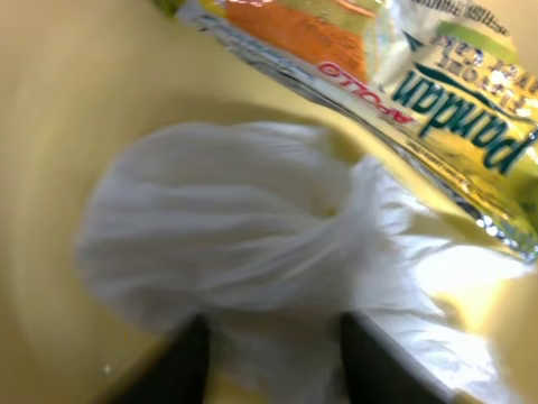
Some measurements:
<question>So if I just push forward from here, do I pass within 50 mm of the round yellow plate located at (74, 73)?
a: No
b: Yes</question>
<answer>a</answer>
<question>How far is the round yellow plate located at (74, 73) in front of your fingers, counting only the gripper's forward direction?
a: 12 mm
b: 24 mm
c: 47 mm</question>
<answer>c</answer>
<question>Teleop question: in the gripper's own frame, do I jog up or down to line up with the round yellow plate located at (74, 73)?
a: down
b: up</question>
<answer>b</answer>
